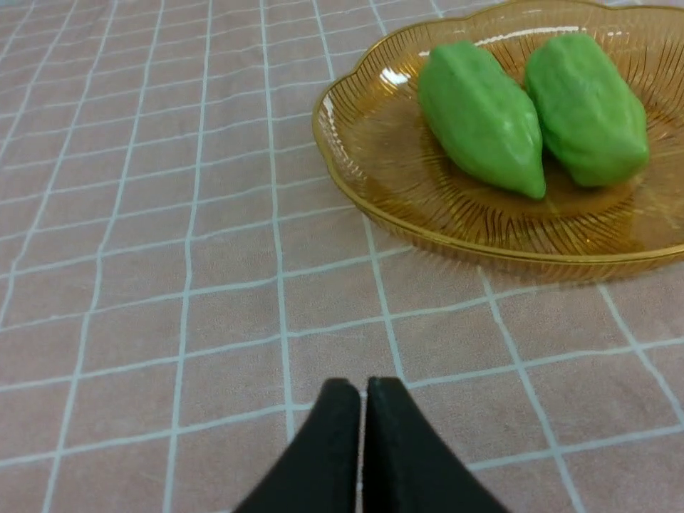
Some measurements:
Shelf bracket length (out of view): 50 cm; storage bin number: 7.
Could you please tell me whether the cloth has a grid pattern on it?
Yes, it does.

Okay, the gourds seen at (482, 118) versus the surface at (436, 458): which one's closer to the camera?
surface at (436, 458)

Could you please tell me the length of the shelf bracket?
The shelf bracket is 50 cm long.

The surface at (372, 266) is less than 38 cm from camera, true?
yes

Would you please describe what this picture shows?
Two green, bumpy vegetable-like objects sit in a ribbed amber dish on a pinkish-brown surface with a pale grid pattern, with dark gripper fingers at the bottom edge.

